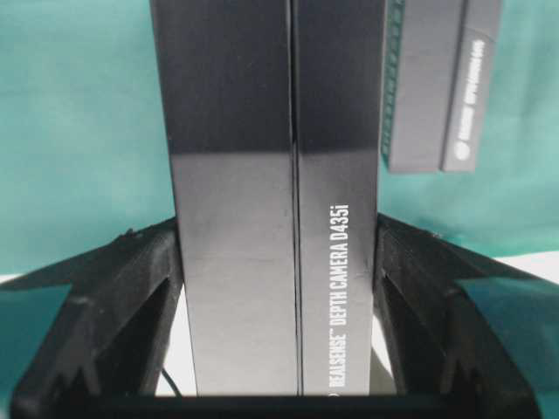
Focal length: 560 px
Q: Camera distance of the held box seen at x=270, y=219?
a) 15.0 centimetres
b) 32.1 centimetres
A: a
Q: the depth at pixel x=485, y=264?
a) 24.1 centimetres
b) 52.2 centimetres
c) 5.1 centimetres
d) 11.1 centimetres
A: d
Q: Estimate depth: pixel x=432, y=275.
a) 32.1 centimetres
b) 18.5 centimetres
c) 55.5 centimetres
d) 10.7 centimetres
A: d
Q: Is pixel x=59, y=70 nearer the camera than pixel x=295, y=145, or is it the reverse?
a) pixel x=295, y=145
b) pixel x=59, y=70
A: a
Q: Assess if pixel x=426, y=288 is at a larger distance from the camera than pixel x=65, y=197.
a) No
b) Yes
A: a
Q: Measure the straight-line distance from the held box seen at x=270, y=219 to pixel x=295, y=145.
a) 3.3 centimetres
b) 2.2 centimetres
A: b
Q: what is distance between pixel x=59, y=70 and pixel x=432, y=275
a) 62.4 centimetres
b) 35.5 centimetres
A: b
